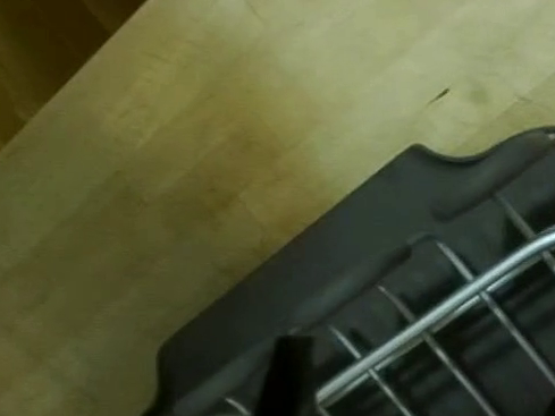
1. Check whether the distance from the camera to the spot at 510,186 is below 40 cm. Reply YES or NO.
YES
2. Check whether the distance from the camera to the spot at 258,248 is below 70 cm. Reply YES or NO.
YES
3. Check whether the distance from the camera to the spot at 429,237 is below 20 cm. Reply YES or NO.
NO
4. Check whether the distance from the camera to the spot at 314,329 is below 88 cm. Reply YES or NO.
YES
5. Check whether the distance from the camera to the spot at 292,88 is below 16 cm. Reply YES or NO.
NO
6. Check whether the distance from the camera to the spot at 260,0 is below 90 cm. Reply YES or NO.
YES
